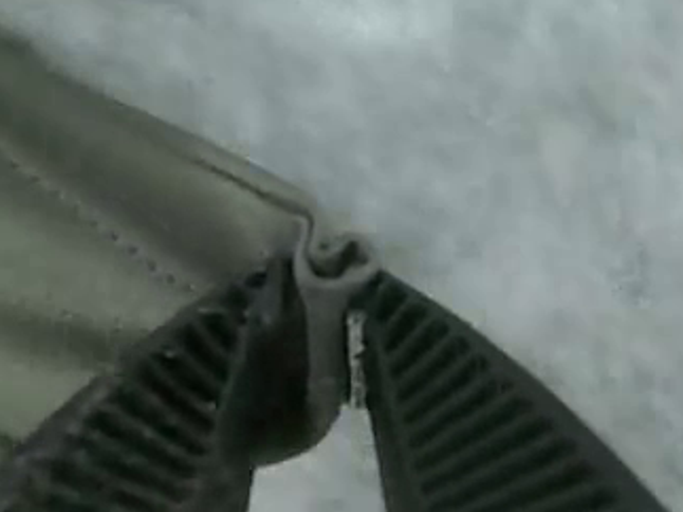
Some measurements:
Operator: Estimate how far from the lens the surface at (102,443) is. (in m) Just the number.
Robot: 0.098
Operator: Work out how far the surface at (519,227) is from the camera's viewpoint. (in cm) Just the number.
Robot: 17.0
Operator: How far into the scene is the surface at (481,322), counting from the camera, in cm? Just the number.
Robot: 17.5
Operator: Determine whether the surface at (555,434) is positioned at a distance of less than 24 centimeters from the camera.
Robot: yes
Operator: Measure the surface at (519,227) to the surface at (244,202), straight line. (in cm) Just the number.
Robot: 5.0
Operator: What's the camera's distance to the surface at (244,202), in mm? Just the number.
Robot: 154
